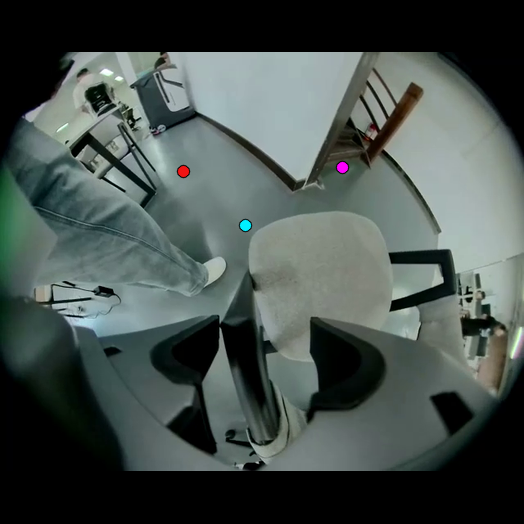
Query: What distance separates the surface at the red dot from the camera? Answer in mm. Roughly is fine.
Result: about 851 millimeters
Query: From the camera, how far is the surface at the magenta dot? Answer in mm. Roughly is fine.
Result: about 1012 millimeters
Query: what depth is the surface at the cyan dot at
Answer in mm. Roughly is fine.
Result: about 758 millimeters
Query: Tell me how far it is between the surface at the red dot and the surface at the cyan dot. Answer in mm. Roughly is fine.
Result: about 845 millimeters
